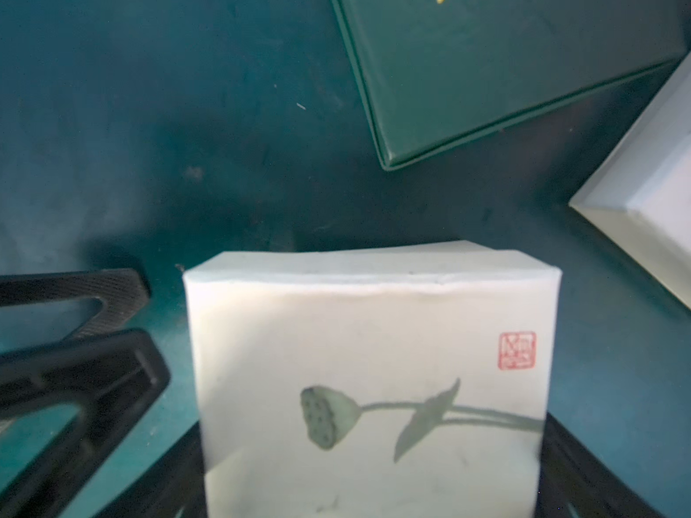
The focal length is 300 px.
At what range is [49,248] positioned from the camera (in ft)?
0.457

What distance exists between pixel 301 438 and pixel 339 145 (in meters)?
0.094

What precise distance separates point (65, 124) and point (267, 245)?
9.4cm

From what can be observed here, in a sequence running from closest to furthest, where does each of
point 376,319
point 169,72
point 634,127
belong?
point 376,319
point 634,127
point 169,72

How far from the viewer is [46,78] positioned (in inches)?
4.96

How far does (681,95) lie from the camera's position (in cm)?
8.3

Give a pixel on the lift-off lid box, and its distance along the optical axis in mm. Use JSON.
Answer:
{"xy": [369, 337], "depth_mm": 72}

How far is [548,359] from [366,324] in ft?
0.148

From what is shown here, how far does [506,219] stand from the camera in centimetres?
11.4

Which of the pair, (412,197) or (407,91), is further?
(412,197)

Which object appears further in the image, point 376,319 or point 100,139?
point 100,139

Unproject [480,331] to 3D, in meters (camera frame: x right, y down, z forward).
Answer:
(0.033, 0.016, 0.069)

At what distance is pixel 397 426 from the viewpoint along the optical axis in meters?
0.074

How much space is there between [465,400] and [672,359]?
11.7cm

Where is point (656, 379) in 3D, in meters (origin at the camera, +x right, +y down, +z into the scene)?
(0.134, 0.048, 0.118)

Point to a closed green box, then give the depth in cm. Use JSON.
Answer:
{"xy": [493, 63], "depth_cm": 7.6}

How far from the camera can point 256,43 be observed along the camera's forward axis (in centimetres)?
11.4

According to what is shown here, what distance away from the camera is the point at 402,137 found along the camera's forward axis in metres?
0.081

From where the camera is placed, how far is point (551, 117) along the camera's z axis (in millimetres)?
106
